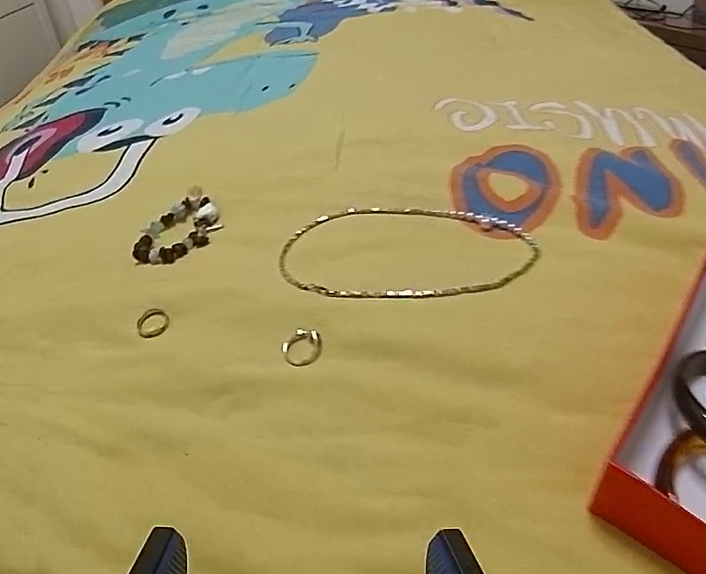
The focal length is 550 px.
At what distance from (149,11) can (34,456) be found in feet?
4.559

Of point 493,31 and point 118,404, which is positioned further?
point 493,31

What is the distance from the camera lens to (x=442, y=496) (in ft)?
0.688

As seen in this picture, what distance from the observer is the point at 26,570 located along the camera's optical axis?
198mm

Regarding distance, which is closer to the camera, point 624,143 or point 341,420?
point 341,420

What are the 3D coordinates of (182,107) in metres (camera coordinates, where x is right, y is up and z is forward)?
(-0.198, 0.223, 0.616)

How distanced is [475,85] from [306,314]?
39.2 centimetres

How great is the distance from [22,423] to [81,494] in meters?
0.078

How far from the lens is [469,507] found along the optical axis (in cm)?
20.4

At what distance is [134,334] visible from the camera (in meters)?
0.313

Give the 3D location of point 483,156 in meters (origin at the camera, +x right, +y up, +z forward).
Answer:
(0.102, 0.105, 0.416)

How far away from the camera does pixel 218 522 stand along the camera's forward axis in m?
0.210

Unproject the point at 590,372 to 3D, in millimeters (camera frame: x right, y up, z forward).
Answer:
(118, -37, 250)

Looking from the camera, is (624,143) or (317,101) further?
(317,101)

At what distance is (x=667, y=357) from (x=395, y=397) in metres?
0.133

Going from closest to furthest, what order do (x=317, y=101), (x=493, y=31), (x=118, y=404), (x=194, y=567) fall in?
(x=194, y=567) < (x=118, y=404) < (x=317, y=101) < (x=493, y=31)

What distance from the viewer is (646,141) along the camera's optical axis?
42.8cm

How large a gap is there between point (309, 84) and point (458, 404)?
47.8 cm

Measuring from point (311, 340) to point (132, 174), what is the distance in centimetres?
30.6

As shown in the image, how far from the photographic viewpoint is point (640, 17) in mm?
1327

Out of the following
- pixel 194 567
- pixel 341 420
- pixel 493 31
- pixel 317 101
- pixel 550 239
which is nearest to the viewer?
pixel 194 567

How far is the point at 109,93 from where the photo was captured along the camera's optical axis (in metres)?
0.770

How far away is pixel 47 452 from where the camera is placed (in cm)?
25.4
